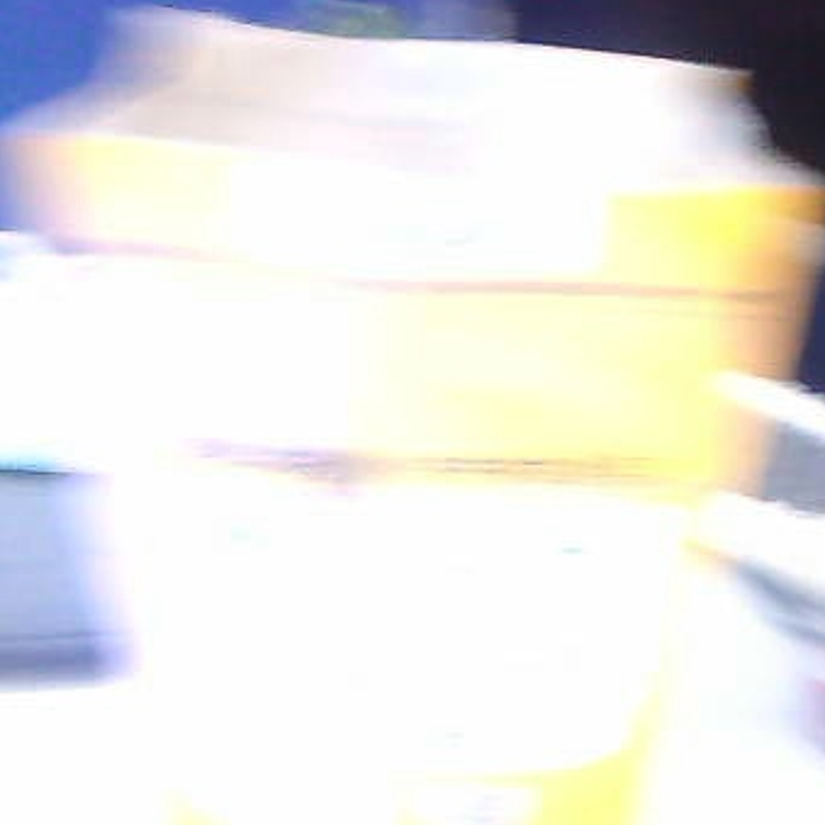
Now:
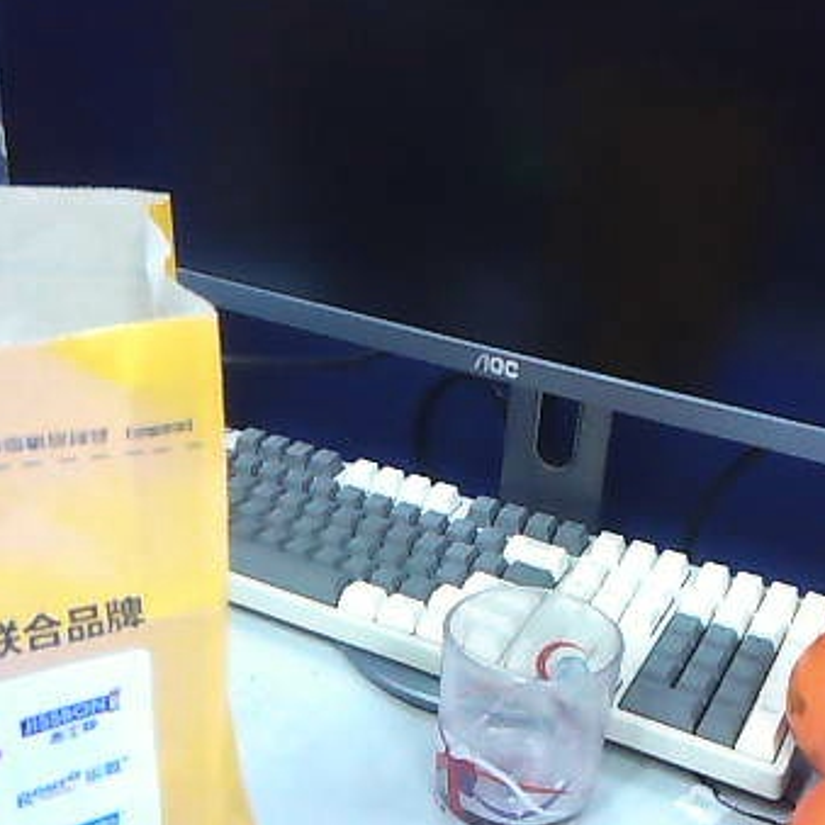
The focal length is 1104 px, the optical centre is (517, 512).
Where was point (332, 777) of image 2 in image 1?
[722, 681]
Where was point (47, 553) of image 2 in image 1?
[617, 399]
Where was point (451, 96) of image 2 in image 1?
out of view
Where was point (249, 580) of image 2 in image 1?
hidden
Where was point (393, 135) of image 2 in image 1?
out of view
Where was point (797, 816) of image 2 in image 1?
out of view
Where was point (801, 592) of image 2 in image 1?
out of view
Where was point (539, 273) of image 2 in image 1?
out of view
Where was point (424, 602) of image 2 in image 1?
out of view
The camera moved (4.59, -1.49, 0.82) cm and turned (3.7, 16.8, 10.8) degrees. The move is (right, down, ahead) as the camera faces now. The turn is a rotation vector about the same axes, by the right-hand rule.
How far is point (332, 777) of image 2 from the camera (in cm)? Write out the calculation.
In image 1: (722, 681)
Lens distortion: small
With the camera's turn undone = (722, 681) rotated by (-3.7, -16.8, -10.8) degrees = (432, 741)
Shift in x = 432 - 332 = 100 px
Pixels from centre = 432 - 517 = -85 px
Depth = (focal length * move right - pixels from centre * move ahead) / shift = (1104 * 4.59 - (-85) * 0.82) / 100 = (5067.36 - (-69.7)) / 100 = 5137.06 / 100 = 51.4 cm
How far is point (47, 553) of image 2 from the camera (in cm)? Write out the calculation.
In image 1: (617, 399)
Lens distortion: small
With the camera's turn undone = (617, 399) rotated by (-3.7, -16.8, -10.8) degrees = (275, 483)
Shift in x = 275 - 47 = 228 px
Pixels from centre = 275 - 517 = -242 px
Depth = (focal length * move right - pixels from centre * move ahead) / shift = (1104 * 4.59 - (-242) * 0.82) / 228 = (5067.36 - (-198.44)) / 228 = 5265.8 / 228 = 23.1 cm
